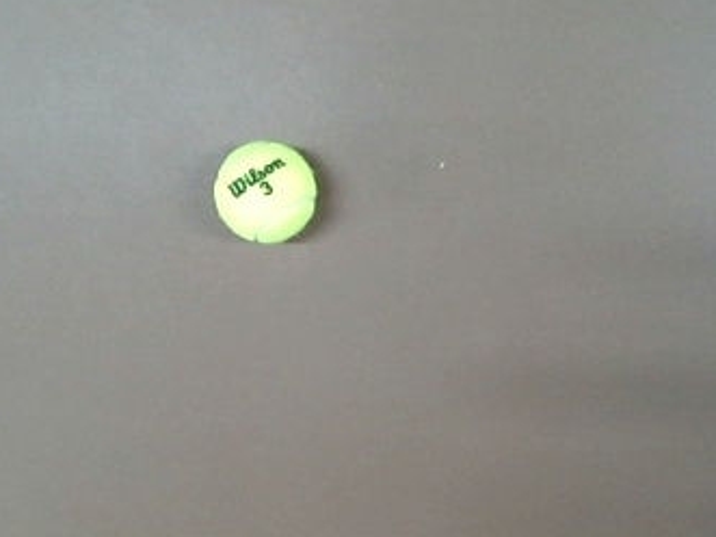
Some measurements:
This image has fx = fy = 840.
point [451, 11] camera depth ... 23.1 inches
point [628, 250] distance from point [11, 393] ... 18.7 inches
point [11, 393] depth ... 25.3 inches
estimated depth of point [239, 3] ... 23.4 inches
